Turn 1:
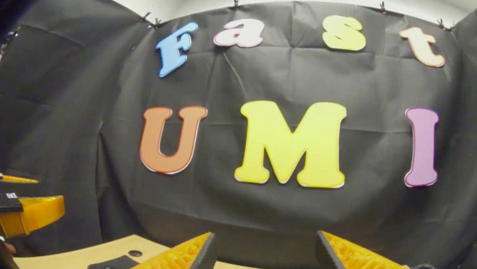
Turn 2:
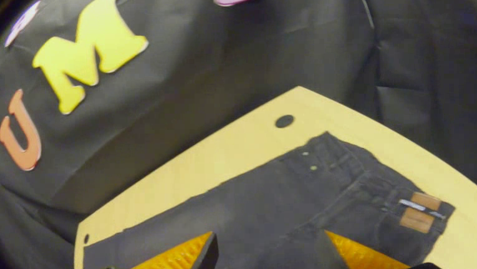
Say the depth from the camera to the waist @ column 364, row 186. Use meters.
Depth: 0.266 m.
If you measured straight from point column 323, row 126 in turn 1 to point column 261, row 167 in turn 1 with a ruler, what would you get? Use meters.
The distance is about 0.276 m.
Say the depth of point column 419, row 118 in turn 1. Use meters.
Estimated at 0.557 m.
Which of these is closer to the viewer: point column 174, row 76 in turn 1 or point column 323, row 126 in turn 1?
That's point column 323, row 126 in turn 1.
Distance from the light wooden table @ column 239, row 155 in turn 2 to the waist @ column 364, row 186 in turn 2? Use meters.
Approximately 0.325 m.
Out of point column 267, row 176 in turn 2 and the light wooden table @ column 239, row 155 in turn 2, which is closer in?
The nearer one is point column 267, row 176 in turn 2.
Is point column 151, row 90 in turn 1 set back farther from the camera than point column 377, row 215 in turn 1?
yes
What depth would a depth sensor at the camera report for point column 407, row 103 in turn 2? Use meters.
0.666 m, roughly.
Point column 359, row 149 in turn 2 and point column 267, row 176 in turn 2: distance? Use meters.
I get 0.199 m.
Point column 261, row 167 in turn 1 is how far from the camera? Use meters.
About 0.678 m from the camera.
